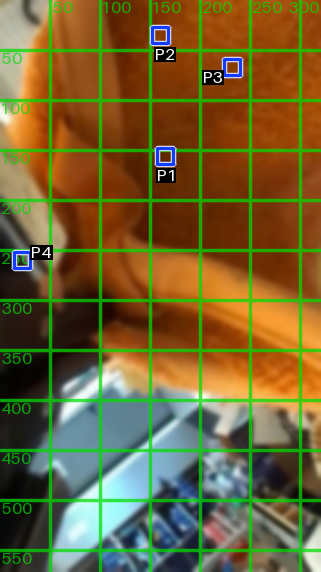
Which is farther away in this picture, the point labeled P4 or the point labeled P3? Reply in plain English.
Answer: I think the point labeled P3.
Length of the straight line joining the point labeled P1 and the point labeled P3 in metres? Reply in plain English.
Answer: Approximately 0.035 m.
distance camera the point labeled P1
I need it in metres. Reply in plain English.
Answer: Estimated at 0.192 m.
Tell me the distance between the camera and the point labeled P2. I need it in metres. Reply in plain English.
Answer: I'd estimate 0.185 m.
